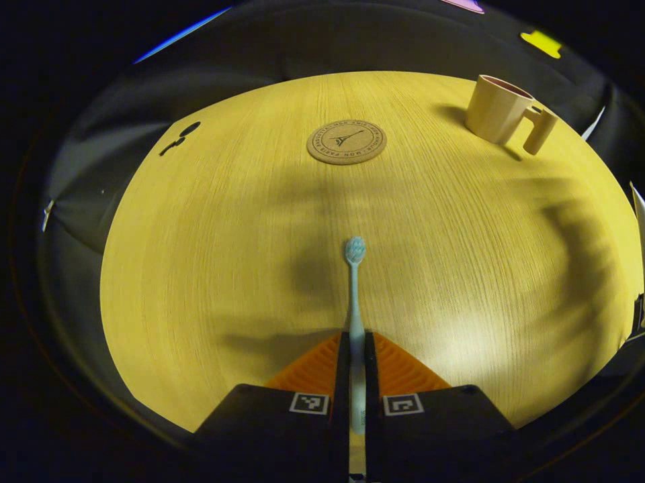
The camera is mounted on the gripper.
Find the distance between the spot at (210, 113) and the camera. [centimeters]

34.6 centimeters.

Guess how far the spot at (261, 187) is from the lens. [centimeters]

21.3 centimeters.

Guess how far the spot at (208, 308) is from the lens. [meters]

0.166 meters.

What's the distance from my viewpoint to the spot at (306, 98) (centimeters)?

29.5 centimeters.

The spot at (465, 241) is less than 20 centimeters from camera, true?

Yes.

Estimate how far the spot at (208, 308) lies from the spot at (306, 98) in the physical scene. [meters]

0.376 meters.

